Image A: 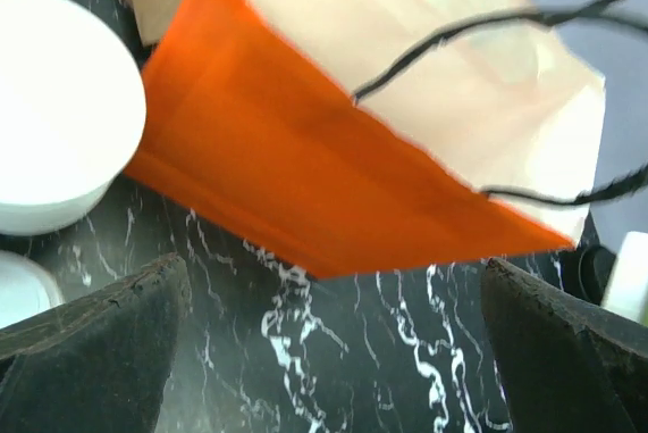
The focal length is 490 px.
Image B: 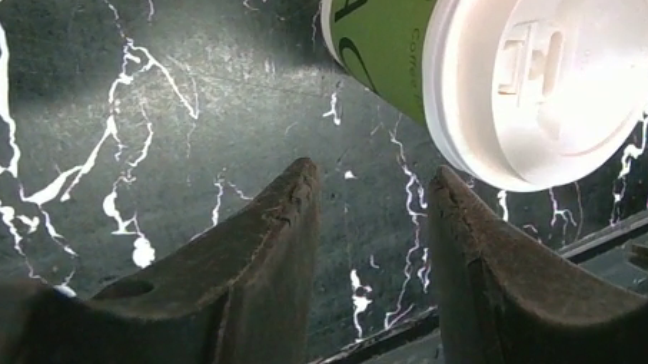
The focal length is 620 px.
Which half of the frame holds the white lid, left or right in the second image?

Right

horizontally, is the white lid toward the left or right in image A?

Left

